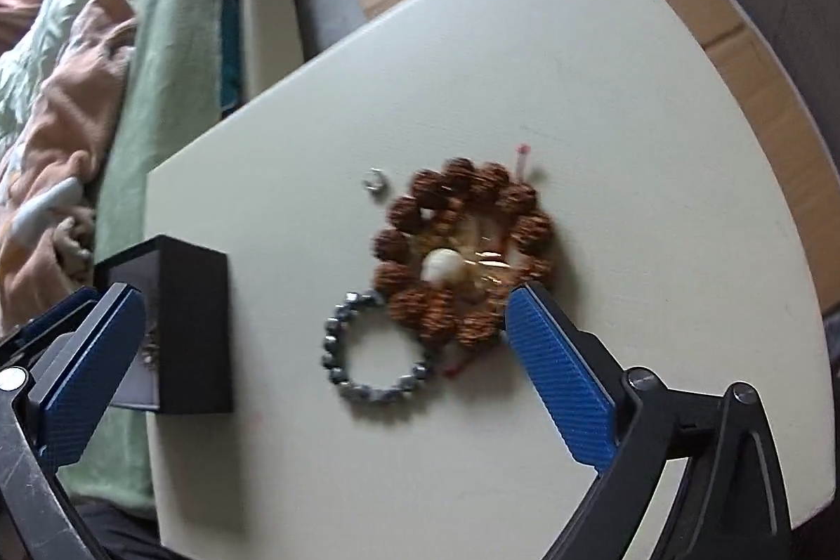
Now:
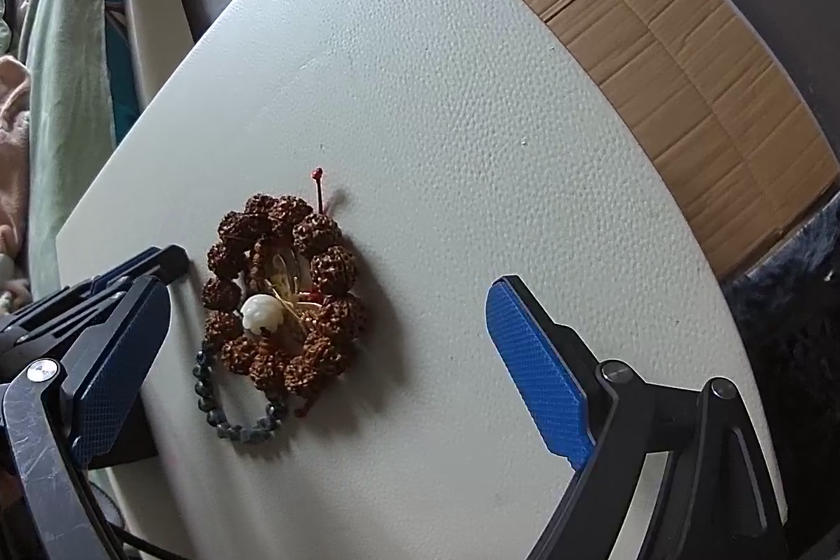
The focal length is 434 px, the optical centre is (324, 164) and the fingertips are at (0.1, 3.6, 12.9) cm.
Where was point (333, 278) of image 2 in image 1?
[536, 241]
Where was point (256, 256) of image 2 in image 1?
[449, 212]
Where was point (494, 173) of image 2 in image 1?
[676, 178]
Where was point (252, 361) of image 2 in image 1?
[428, 312]
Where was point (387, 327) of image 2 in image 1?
[566, 296]
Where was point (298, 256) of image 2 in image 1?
[491, 218]
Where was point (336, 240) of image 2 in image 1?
[536, 210]
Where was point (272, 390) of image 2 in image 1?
[432, 345]
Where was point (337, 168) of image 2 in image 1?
[538, 149]
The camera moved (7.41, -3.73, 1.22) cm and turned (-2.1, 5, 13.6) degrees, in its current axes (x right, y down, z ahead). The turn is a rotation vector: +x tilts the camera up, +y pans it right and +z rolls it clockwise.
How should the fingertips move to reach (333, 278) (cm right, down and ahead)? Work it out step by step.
Match in image 1: (536, 241)
Lens distortion: too large to triangulate
Estimated depth ≈ 15.5 cm
Right of the camera = (x - centre x) * depth / focal length = (333 - 324) * 15.5 / 434 = 0.3 cm
Down from the camera = (y - centre y) * depth / focal length = (278 - 164) * 15.5 / 434 = 4.1 cm
Offset = (right, down, depth) - fingertips = (0.3, 4.1, 15.5) - (0.1, 3.6, 12.9) = (0.2, 0.5, 2.6) cm
Would closing now pinch that exact spot? no
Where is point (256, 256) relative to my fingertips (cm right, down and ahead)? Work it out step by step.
Match in image 1: (449, 212)
Lens distortion: small
With the camera's turn undone = (449, 212) rotated by (2.1, -5, -13.6) degrees = (415, 170)
Parallax in x = 415 - 256 = 159 px
Pixels from centre = 415 - 324 = 91 px
Depth = (focal length * move right - pixels from centre * move ahead) / parallax = (434 * 7.41 - 91 * 1.22) / 159 = (3215.94 - 111.02) / 159 = 3104.92 / 159 = 19.5 cm
Right of the camera = (x - centre x) * depth / focal length = (256 - 324) * 19.5 / 434 = -3.1 cm
Down from the camera = (y - centre y) * depth / focal length = (256 - 164) * 19.5 / 434 = 4.1 cm
Offset = (right, down, depth) - fingertips = (-3.1, 4.1, 19.5) - (0.1, 3.6, 12.9) = (-3.2, 0.5, 6.6) cm
Would closing now pinch that exact spot? no
